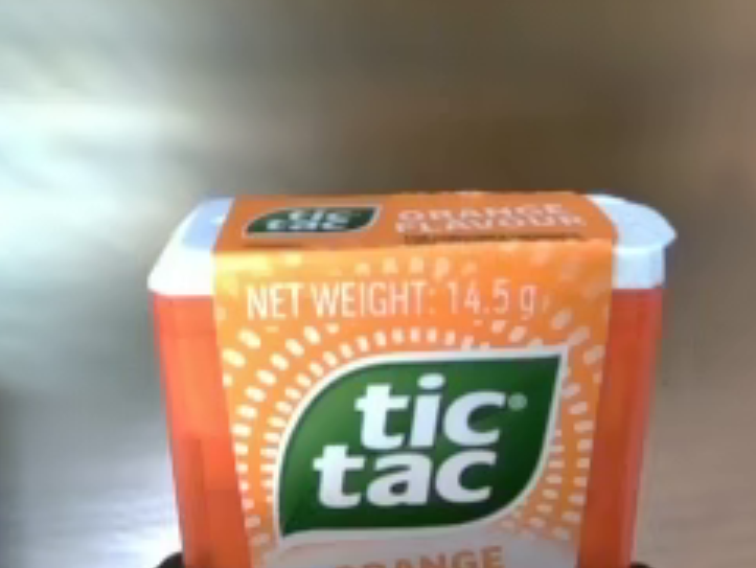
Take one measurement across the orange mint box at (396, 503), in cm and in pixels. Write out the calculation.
Physical size ≈ 3.7 cm
Opposite edges: (180, 503), (635, 503)
Size in pixels = 635 - 180 = 455 px
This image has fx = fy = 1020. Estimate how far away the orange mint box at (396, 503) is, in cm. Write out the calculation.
Distance from the camera = focal length · physical size / size in pixels = 1020 · 3.7 / 455 = 8.3 cm
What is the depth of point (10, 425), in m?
0.165
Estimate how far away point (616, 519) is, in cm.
8.3
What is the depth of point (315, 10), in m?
0.162
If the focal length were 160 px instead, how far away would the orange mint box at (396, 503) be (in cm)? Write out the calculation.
Distance from the camera = focal length · physical size / size in pixels = 160 · 3.7 / 455 = 1.3 cm
